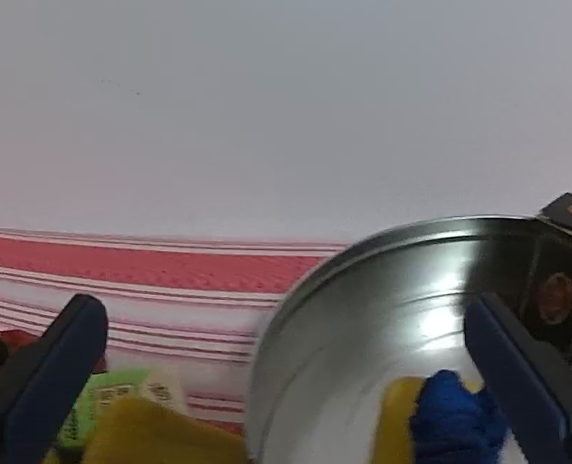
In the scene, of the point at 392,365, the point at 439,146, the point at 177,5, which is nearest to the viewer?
the point at 392,365

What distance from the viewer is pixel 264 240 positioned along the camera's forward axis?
39.9cm

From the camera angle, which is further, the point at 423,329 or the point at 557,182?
the point at 557,182

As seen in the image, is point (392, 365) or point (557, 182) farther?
point (557, 182)

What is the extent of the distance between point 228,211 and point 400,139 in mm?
166

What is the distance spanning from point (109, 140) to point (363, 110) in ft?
0.745

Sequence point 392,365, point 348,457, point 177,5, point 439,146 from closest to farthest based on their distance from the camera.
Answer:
1. point 348,457
2. point 392,365
3. point 177,5
4. point 439,146

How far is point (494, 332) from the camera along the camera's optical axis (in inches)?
3.71

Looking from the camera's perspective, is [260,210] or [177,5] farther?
[260,210]

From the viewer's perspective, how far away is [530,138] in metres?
0.343

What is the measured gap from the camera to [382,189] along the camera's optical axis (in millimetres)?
376

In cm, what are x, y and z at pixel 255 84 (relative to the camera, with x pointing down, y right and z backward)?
(-11.8, -2.5, -33.3)

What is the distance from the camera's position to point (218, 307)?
11.75 inches

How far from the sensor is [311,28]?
0.307 metres

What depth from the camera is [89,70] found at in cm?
33.0

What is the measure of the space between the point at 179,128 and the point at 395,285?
8.70 inches

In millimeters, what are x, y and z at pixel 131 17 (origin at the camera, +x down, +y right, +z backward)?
(-172, -129, -306)

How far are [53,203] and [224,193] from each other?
0.607 ft

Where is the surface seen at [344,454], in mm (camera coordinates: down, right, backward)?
(109, 27, -189)

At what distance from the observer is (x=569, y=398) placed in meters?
0.066

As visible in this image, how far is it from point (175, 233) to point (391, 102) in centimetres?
23.2

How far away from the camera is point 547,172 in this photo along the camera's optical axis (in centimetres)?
35.9

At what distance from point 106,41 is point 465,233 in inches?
12.60
